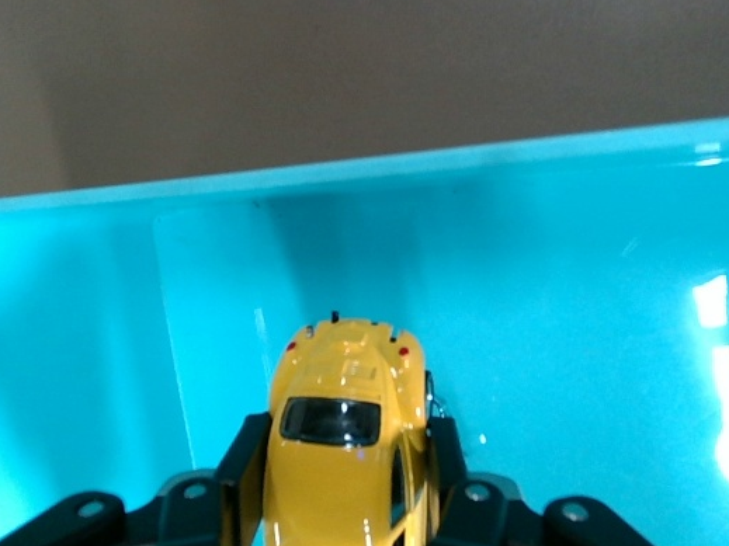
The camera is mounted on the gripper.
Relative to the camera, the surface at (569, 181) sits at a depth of 7.7in.
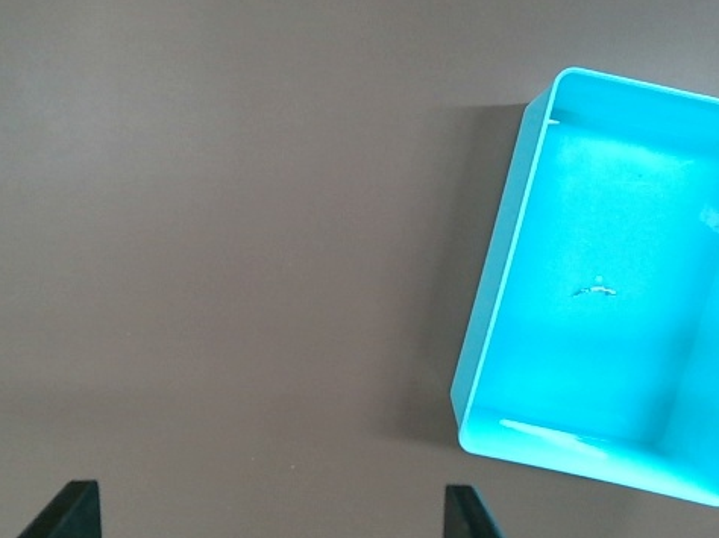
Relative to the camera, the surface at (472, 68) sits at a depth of 21.9in.
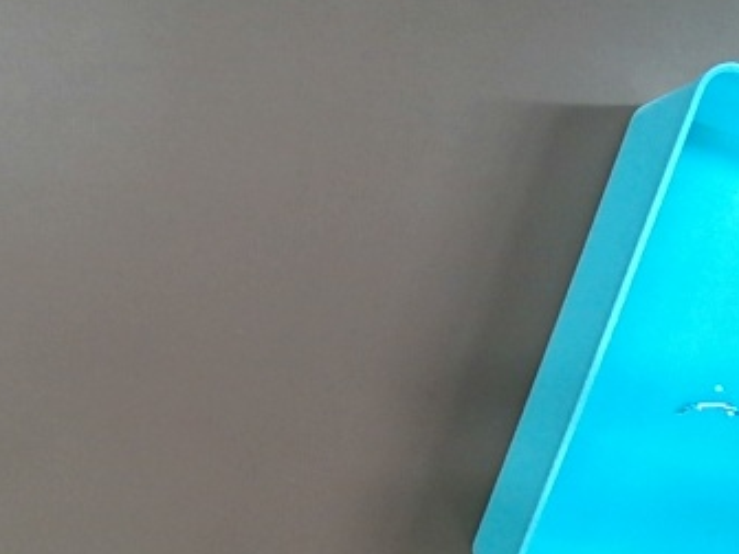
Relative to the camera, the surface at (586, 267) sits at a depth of 20.3in.
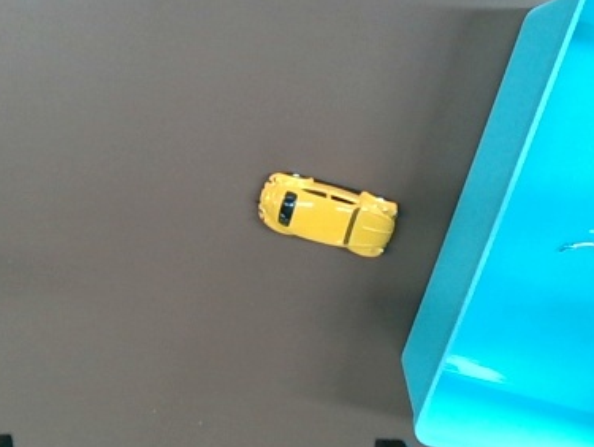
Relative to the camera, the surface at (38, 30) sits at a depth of 17.5in.
